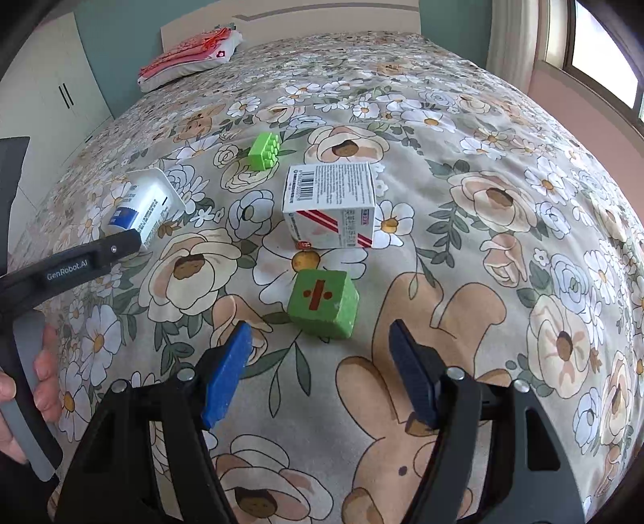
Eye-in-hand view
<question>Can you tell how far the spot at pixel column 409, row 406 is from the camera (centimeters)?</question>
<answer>11.0 cm</answer>
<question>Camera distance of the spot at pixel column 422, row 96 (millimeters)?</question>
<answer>327 mm</answer>
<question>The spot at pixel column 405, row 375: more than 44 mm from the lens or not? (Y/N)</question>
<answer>Y</answer>
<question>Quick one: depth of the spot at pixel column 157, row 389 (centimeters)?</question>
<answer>6.6 cm</answer>
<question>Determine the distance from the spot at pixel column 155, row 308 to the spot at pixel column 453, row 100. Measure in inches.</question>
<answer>20.3 in</answer>
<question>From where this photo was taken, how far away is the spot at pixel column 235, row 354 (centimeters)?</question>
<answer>9.5 cm</answer>
